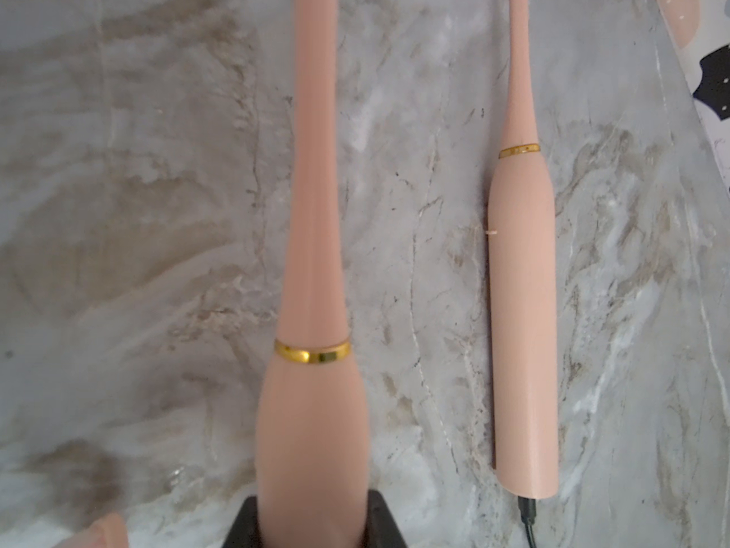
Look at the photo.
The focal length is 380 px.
Question: Which one's nearer, the spot at pixel (4,282) or the spot at pixel (646,453)?
Answer: The spot at pixel (4,282).

Question: i need the depth for the spot at pixel (471,261)
Answer: 17.0 centimetres.

Question: Which of the spot at pixel (425,87) or the spot at pixel (700,235) is the shorter distance from the camera?
Answer: The spot at pixel (425,87).

